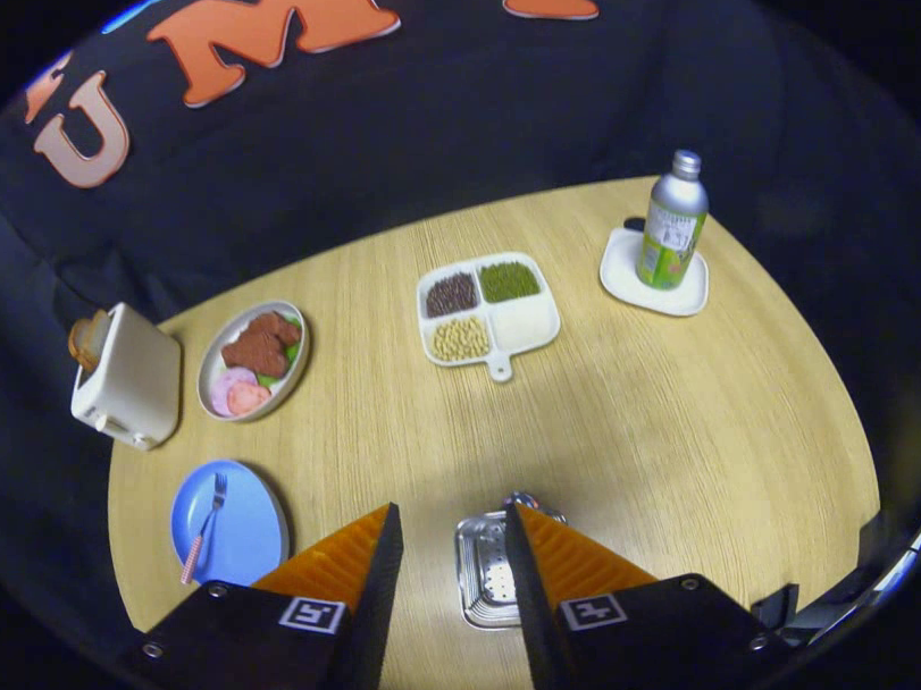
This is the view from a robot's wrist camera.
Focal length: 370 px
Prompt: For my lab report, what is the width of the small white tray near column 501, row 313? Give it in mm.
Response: Maybe 154 mm.

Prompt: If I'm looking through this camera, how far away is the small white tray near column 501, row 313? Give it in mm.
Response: Its depth is about 398 mm.

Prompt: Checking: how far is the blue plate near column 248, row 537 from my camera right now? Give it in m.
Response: About 0.328 m from the camera.

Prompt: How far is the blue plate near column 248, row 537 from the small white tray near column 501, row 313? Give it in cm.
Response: ~40.9 cm

